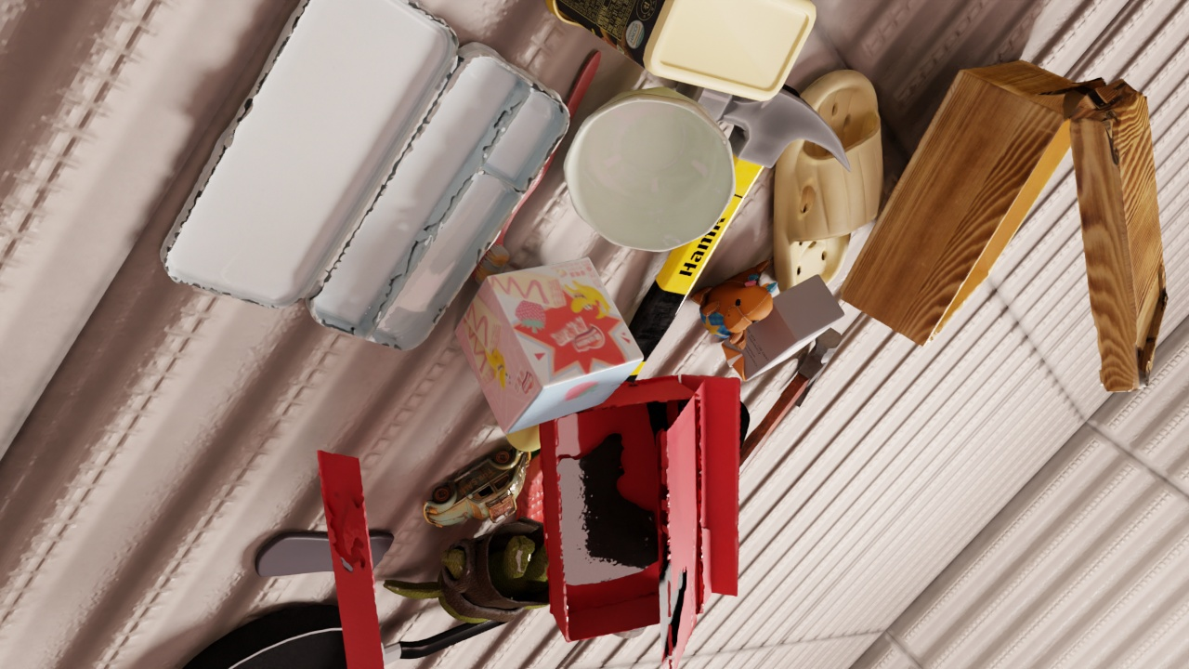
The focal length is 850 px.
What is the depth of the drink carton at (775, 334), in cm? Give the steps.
Opposite edges: (730, 365), (830, 290)
Physical size across the line of sight: about 12.5 cm
Apparent size = sqrt((830 - 730)^2 + (365 - 290)^2) = 125 px
Distance = focal length * physical size / apparent size = 850 * 12.5 / 125 = 85.0 cm
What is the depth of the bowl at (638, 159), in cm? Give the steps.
Opposite edges: (563, 171), (734, 172)
Physical size across the line of sight: about 12.0 cm
Apparent size = sqrt((734 - 563)^2 + (172 - 171)^2) = 171 px
Distance = focal length * physical size / apparent size = 850 * 12.0 / 171 = 59.6 cm
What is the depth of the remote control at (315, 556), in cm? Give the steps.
Opposite edges: (255, 557), (391, 543)
Physical size across the line of sight: about 11.5 cm
Apparent size = sqrt((391 - 255)^2 + (557 - 543)^2) = 137 px
Distance = focal length * physical size / apparent size = 850 * 11.5 / 137 = 71.4 cm
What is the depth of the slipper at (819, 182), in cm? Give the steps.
Opposite edges: (827, 72), (827, 282)
Physical size across the line of sight: about 19.5 cm
Apparent size = 282 - 72 = 210 px
Distance = focal length * physical size / apparent size = 850 * 19.5 / 210 = 78.9 cm
